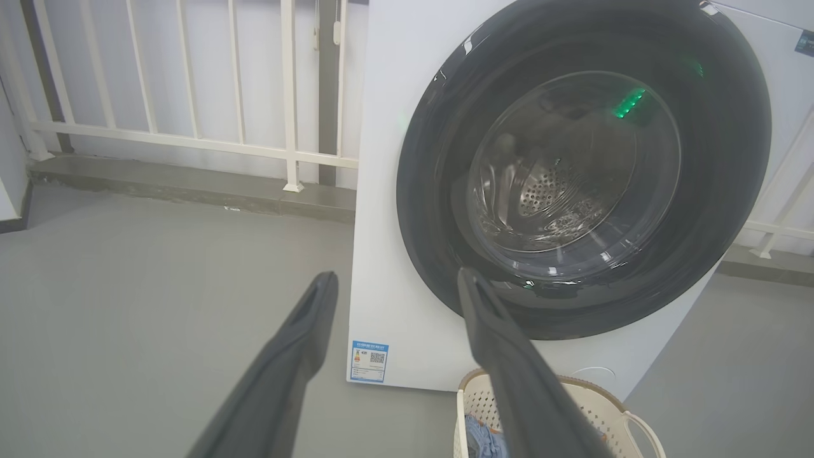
**For my lab report, what is the width of the blue label sticker seen at (369, 353)? Reply in plain English.**
Just about 6.5 centimetres.

**What's the camera depth reading for the blue label sticker seen at (369, 353)? Reply in plain English.**
Close to 58.7 centimetres.

**Estimate the camera's range to the white railing seen at (63, 128). Reply in plain English.**
128.7 centimetres.

